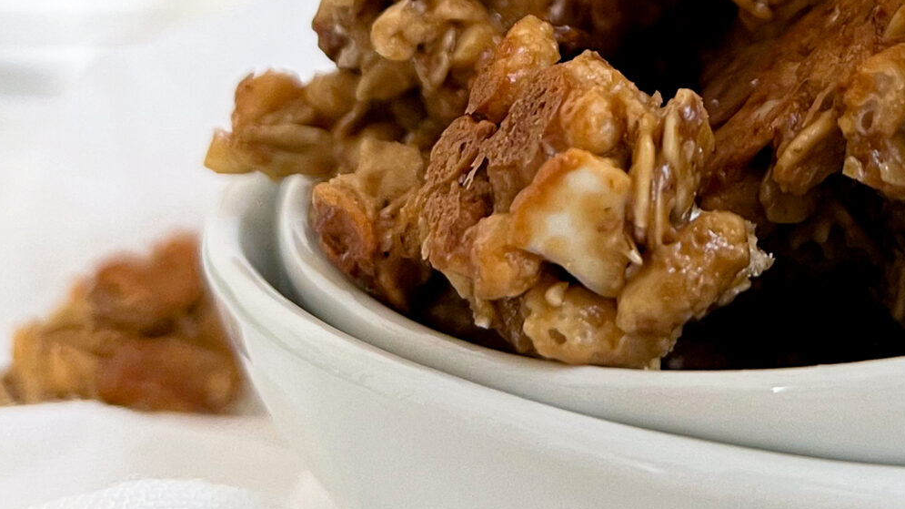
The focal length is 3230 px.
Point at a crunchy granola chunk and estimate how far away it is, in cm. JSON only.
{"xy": [569, 208], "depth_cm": 29.5}
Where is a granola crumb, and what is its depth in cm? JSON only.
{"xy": [127, 341], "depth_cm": 43.8}
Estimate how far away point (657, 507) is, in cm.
29.2
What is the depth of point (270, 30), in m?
0.50
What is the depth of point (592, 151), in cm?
30.2
